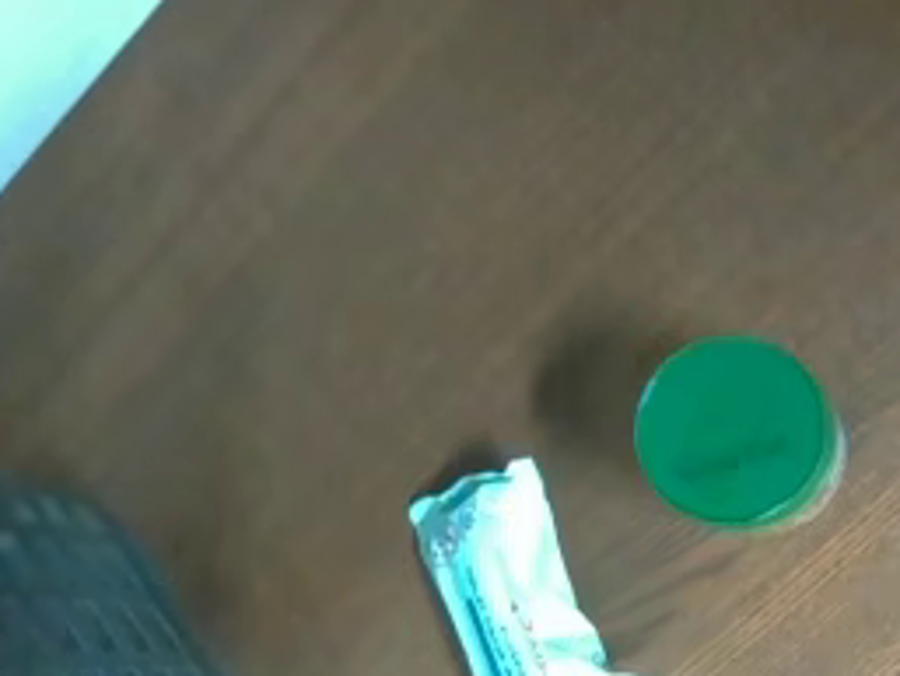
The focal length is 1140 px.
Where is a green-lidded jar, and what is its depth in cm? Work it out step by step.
Position in the image: (737, 432)
Endpoints: (635, 432), (842, 432)
Size in the image = 842 - 635 = 207 px
Actual size ~ 7.0 cm
Distance = focal length * actual size / size in the image = 1140 * 7.0 / 207 = 38.6 cm
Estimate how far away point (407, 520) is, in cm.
52.1
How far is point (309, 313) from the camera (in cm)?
55.3
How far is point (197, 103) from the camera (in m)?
0.594
